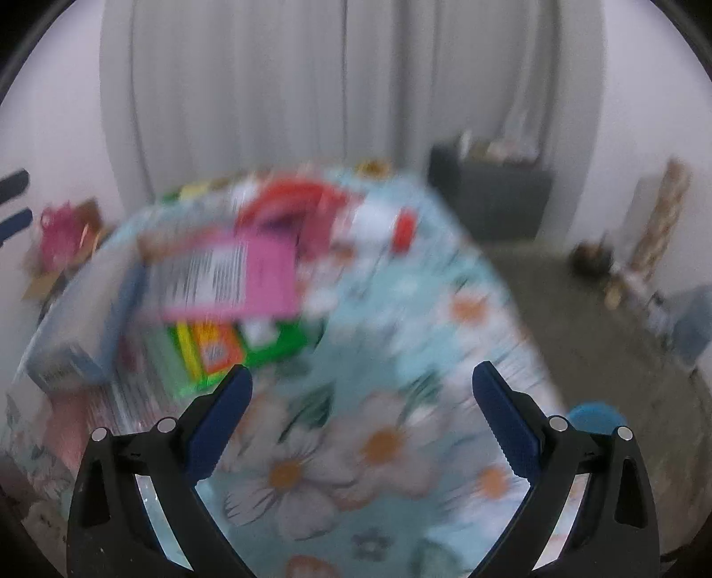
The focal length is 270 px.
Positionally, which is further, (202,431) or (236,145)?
(236,145)

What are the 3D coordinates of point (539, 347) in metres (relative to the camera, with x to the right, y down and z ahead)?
(0.503, 0.155, 0.655)

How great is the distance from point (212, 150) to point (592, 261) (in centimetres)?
162.3

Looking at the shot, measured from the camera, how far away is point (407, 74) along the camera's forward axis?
0.859m

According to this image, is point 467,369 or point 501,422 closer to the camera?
point 501,422

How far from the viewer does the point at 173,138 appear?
783 mm

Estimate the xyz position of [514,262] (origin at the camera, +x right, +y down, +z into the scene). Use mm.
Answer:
(590, -117, 952)

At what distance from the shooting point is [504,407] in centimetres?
7.5

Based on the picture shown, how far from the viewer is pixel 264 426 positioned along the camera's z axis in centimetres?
15.0

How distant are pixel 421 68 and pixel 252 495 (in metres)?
1.315

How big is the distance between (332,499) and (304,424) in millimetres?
50

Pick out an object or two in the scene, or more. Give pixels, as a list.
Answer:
- pink packet [267, 275]

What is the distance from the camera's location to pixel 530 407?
2.72 inches

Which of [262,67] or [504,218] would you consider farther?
[504,218]

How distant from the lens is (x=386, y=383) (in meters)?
0.171

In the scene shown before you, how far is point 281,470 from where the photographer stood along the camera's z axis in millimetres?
128

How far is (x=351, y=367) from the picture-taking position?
0.182 meters

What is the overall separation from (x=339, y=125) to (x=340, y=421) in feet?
3.490
